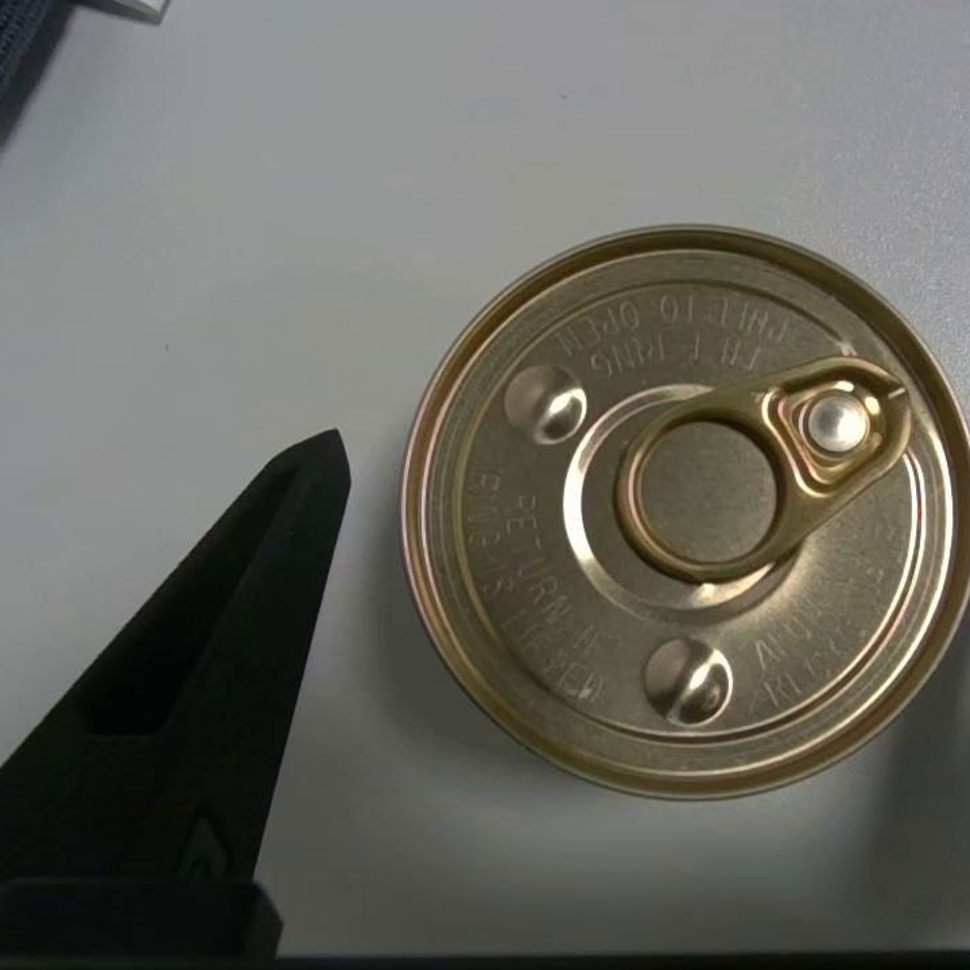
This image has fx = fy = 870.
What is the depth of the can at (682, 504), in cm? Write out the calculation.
True span ≈ 7.0 cm
Edge pixels: (486, 307), (893, 715)
Span in the image = √((893 − 486)² + (715 − 307)²) = 576 px
Distance from the camera = focal length × true span ÷ span in the image = 870 × 7.0 ÷ 576 = 10.6 cm
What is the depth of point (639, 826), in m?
0.147
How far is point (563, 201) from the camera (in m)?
0.162
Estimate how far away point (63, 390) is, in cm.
16.5
